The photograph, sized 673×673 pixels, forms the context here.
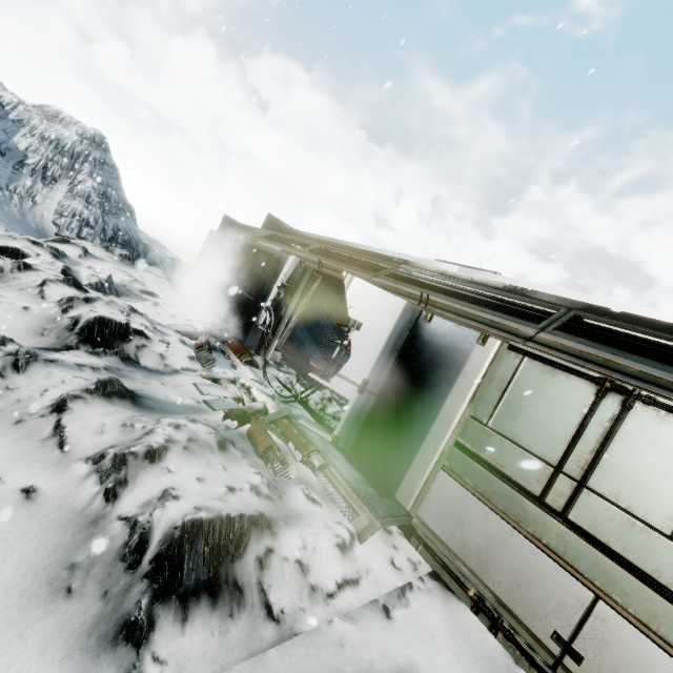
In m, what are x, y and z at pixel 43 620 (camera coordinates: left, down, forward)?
(1.98, 1.92, 2.27)

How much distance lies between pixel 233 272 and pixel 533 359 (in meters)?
9.90

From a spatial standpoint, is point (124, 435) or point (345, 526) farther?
point (345, 526)

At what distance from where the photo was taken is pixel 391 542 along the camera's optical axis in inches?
167

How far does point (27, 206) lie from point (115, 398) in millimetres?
14276

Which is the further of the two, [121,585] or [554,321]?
[554,321]

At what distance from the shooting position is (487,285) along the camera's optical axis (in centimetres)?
755

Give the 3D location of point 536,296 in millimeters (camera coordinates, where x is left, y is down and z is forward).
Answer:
(-4053, -819, 6809)

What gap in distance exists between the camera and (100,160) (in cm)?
1599

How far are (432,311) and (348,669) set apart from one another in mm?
4502

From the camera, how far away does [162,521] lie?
8.97 ft

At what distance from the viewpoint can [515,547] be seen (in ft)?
11.7

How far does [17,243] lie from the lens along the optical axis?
9398 millimetres

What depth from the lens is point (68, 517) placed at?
281 centimetres

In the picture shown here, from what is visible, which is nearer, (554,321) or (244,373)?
(554,321)

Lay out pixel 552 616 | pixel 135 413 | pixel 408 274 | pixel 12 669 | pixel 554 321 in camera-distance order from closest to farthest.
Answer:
pixel 12 669, pixel 552 616, pixel 135 413, pixel 554 321, pixel 408 274

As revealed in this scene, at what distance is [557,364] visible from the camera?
3807mm

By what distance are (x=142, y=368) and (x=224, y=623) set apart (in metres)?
4.39

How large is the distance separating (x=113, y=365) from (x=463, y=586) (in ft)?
18.7

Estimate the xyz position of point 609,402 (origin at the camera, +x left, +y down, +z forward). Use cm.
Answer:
(-274, 66, 338)

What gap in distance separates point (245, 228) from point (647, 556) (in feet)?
49.3

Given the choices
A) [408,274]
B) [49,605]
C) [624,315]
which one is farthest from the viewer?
[408,274]

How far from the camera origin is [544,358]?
12.9 feet
